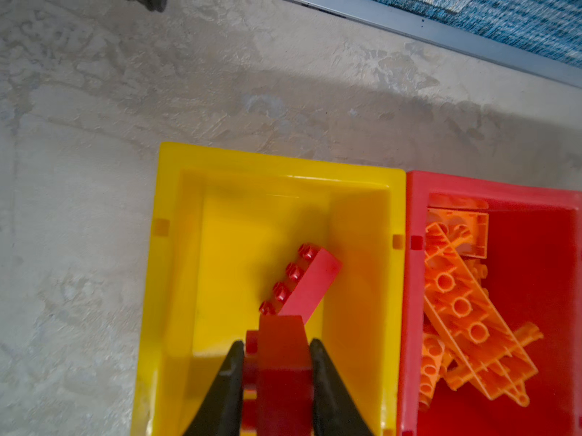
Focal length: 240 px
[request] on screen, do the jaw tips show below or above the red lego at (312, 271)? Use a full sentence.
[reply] The jaw tips appear below the red lego at (312, 271) in the photo.
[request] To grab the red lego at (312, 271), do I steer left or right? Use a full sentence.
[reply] Measured against the claw, the red lego at (312, 271) lies right.
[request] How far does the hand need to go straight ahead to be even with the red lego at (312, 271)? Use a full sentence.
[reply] The red lego at (312, 271) lies ahead of the gripper tips, along the gripper axis, by 0.064 m.
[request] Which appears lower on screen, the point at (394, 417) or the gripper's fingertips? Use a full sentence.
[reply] The point at (394, 417) is lower in the picture.
